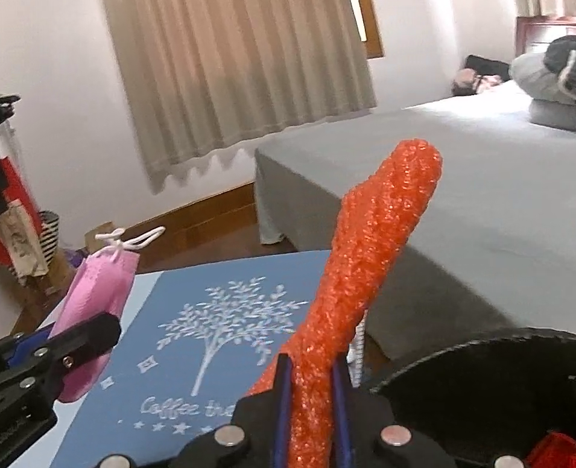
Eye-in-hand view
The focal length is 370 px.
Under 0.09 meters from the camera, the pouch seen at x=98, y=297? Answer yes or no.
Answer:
No.
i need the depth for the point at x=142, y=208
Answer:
2.22 meters.
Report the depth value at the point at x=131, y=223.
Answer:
2.22 meters.
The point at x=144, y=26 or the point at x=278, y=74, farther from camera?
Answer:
The point at x=278, y=74.
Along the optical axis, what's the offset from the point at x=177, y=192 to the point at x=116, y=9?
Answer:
-0.57 meters.
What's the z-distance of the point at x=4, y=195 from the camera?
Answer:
1.18 meters.
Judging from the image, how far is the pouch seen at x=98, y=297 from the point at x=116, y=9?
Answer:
2.22 meters.
